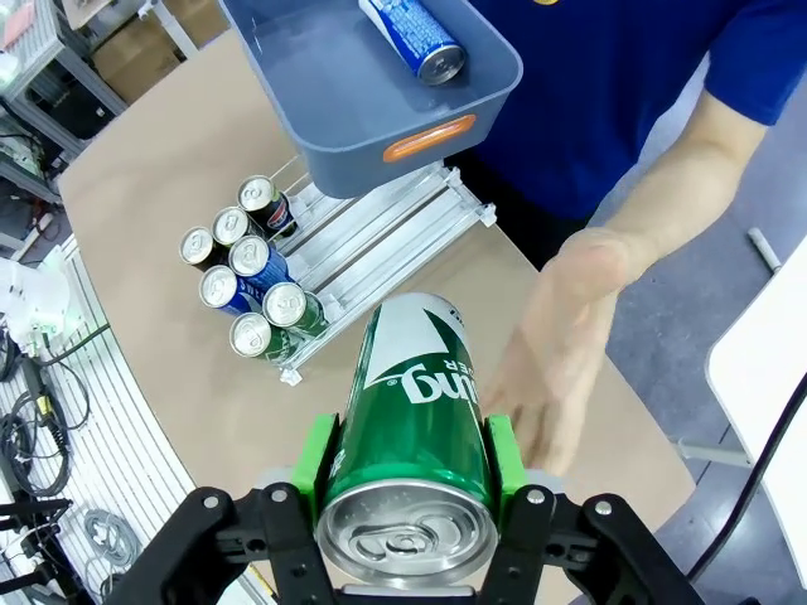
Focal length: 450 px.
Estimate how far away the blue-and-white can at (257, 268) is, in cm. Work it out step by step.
True size ≈ 4.8 cm
Endpoints: (248, 280), (274, 249)
Size in the image = √((274 - 248)² + (280 - 249)²) = 40 px
Distance from the camera = focal length × true size / size in the image = 450 × 4.8 / 40 = 54.0 cm
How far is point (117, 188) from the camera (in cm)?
72.6
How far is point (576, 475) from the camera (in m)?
0.572
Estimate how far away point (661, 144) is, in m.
1.547
